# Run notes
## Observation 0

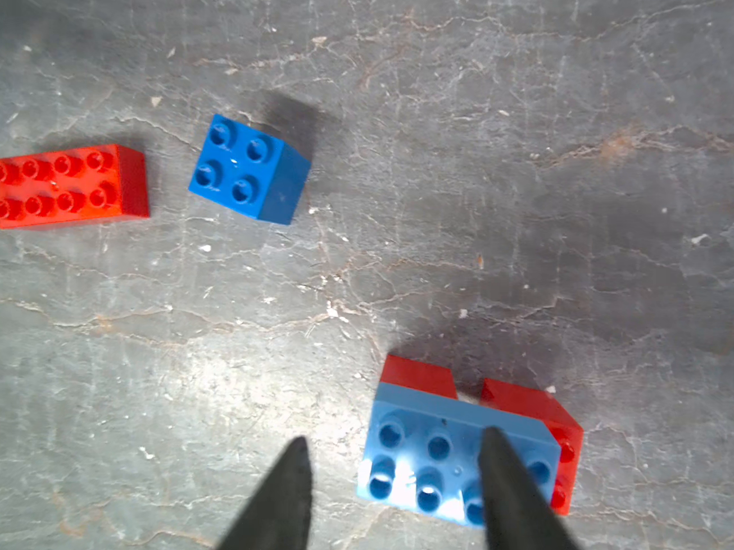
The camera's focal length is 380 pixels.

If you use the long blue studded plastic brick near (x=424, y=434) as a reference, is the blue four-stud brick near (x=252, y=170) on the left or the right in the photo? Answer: left
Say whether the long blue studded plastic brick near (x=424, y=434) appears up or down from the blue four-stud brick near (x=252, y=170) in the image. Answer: down
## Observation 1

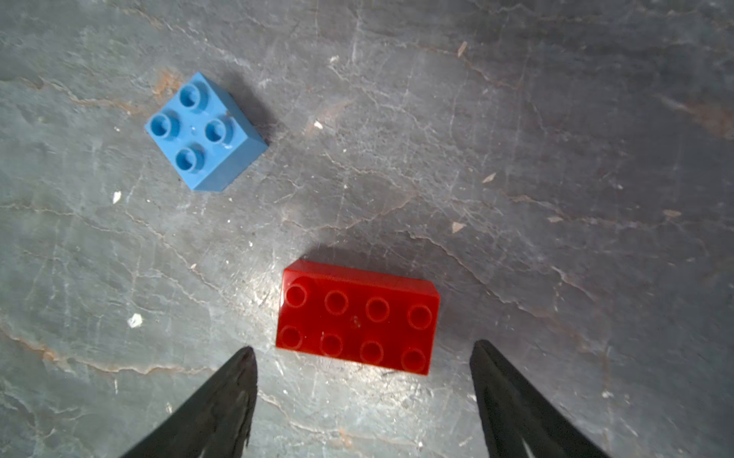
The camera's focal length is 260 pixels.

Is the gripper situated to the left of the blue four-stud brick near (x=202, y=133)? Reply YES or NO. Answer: NO
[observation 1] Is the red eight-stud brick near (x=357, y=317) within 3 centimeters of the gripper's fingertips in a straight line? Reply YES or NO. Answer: YES
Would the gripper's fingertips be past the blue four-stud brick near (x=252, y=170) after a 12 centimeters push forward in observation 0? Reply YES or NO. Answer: YES
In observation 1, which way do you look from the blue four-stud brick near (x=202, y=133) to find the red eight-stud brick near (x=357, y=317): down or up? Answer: down
